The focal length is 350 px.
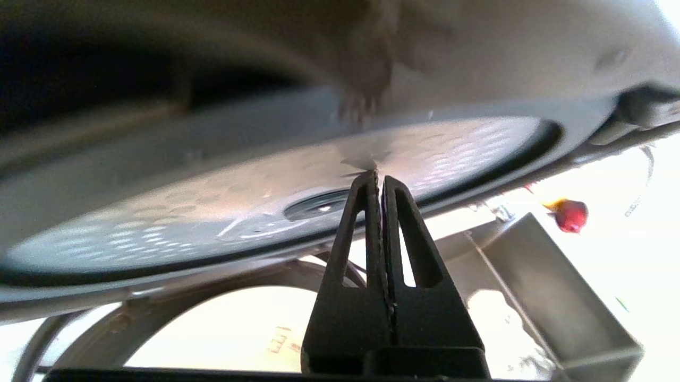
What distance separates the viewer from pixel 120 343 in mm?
236

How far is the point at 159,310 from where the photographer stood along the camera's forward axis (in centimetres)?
25.1

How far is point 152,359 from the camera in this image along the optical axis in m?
0.243

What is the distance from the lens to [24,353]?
30.3cm
